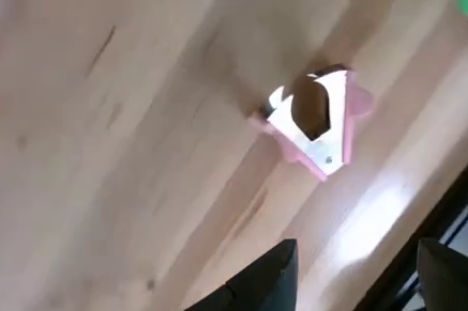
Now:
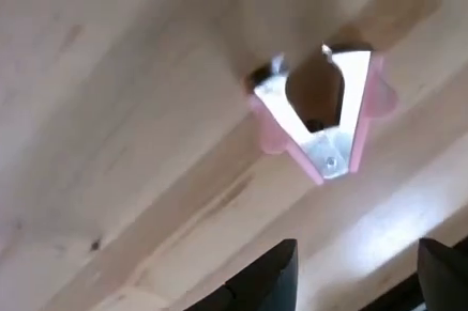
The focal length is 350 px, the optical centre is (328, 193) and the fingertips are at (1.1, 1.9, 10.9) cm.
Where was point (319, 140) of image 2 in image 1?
[318, 145]
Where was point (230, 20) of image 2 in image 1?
[232, 72]
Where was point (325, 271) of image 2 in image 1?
[335, 261]
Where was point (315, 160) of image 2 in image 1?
[317, 162]
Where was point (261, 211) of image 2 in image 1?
[279, 218]
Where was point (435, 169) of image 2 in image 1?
[406, 144]
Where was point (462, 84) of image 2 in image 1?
[408, 78]
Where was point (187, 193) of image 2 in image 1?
[219, 218]
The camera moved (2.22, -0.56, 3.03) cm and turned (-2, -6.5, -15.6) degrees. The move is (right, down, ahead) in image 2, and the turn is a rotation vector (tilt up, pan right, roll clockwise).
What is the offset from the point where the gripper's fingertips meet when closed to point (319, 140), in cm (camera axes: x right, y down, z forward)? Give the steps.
Match in image 1: (318, 145)
Lens distortion: small
Without the rotation = (318, 145) rotated by (2, 6.5, 15.6) degrees = (372, 137)
Parallax in x = 372 - 319 = 53 px
Pixels from centre = 372 - 328 = 44 px
Depth = (focal length · move right - pixels from centre · move ahead) / parallax = (350 · 2.22 - 44 · 3.03) / 53 = (777 - 133.32) / 53 = 643.68 / 53 = 12.1 cm
Right of the camera = (x - centre x) · depth / focal length = (319 - 328) · 12.1 / 350 = -0.3 cm
Down from the camera = (y - centre y) · depth / focal length = (140 - 193) · 12.1 / 350 = -1.8 cm
Offset = (right, down, depth) - fingertips = (-0.3, -1.8, 12.1) - (1.1, 1.9, 10.9) = (-1.4, -3.7, 1.2) cm
If I closed now, would that point be between the fingertips? no
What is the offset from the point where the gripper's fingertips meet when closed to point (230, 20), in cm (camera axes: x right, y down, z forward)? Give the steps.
Match in image 1: (232, 72)
Lens distortion: small
Without the rotation = (232, 72) rotated by (2, 6.5, 15.6) degrees = (309, 45)
Parallax in x = 309 - 230 = 79 px
Pixels from centre = 309 - 328 = -19 px
Depth = (focal length · move right - pixels from centre · move ahead) / parallax = (350 · 2.22 - (-19) · 3.03) / 79 = (777 - (-57.57)) / 79 = 834.57 / 79 = 10.6 cm
Right of the camera = (x - centre x) · depth / focal length = (230 - 328) · 10.6 / 350 = -3.0 cm
Down from the camera = (y - centre y) · depth / focal length = (20 - 193) · 10.6 / 350 = -5.2 cm
Offset = (right, down, depth) - fingertips = (-3.0, -5.2, 10.6) - (1.1, 1.9, 10.9) = (-4.1, -7.1, -0.3) cm
If I closed now, would that point be between the fingertips? no
